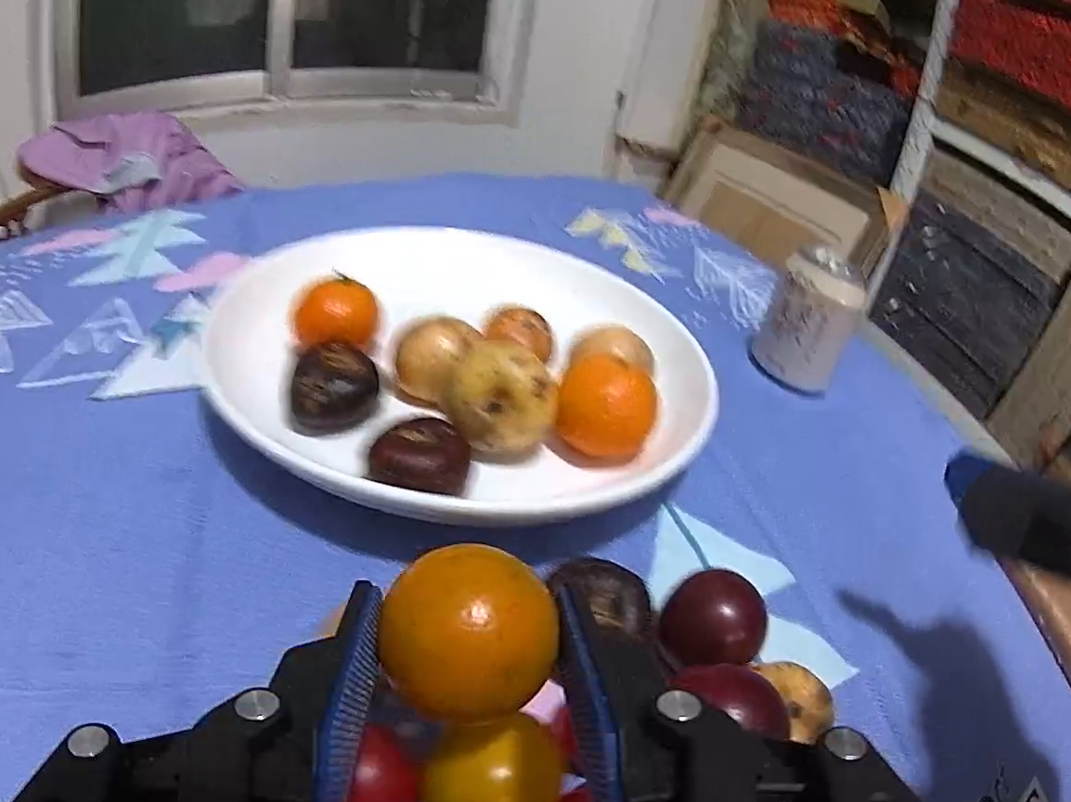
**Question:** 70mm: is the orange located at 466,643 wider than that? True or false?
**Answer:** false

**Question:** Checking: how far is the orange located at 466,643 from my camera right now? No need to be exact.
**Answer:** 100mm

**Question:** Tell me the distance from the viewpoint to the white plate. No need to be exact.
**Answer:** 354mm

